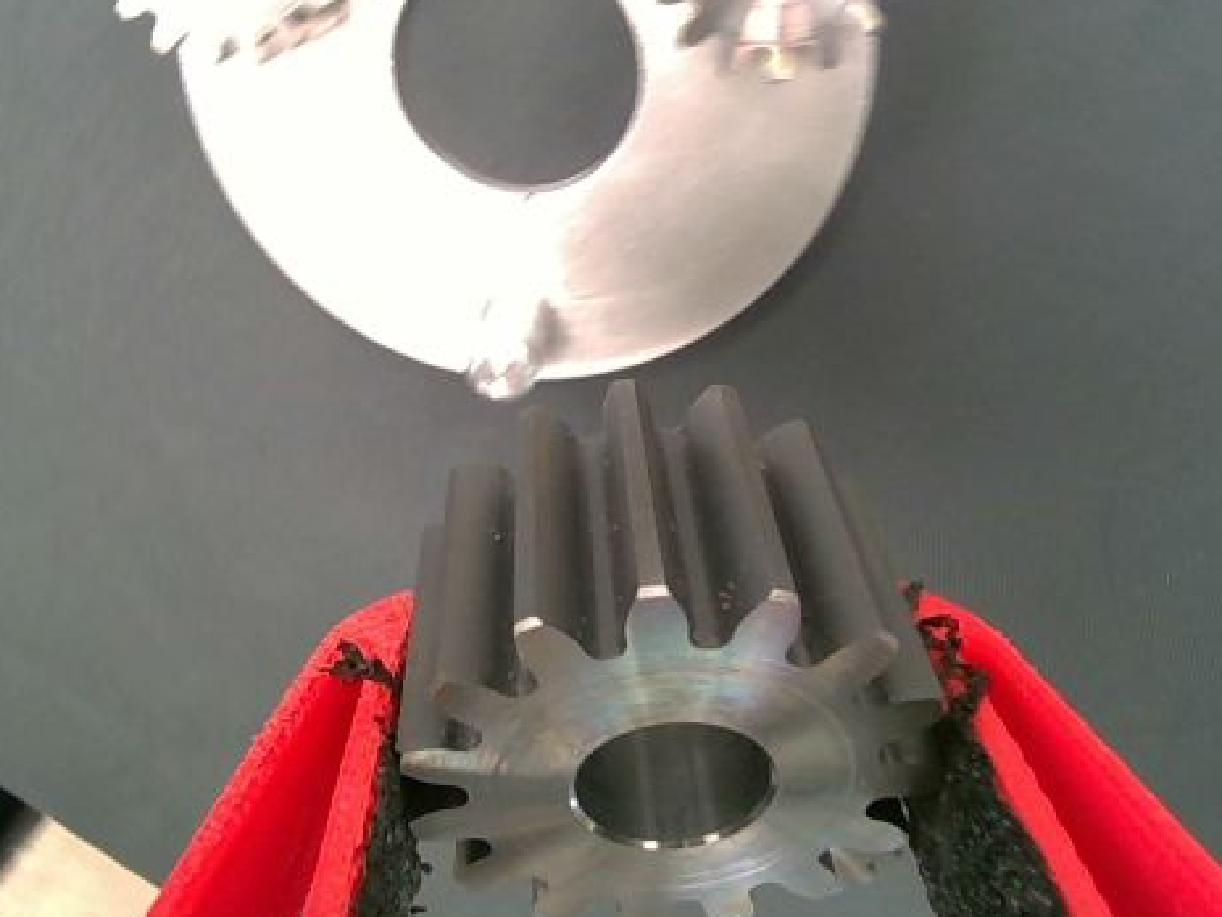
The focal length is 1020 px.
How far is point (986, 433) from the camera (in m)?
0.230
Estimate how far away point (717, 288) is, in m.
0.212
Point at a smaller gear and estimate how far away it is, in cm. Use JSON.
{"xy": [657, 654], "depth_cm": 7.1}
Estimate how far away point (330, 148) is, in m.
0.208
